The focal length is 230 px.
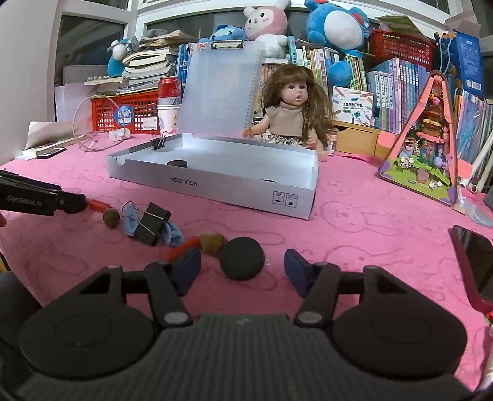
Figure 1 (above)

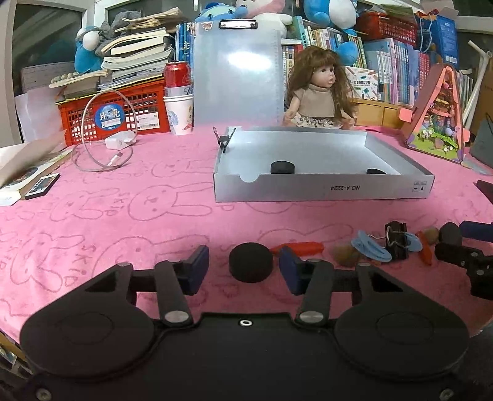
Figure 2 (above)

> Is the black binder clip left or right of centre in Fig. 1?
Left
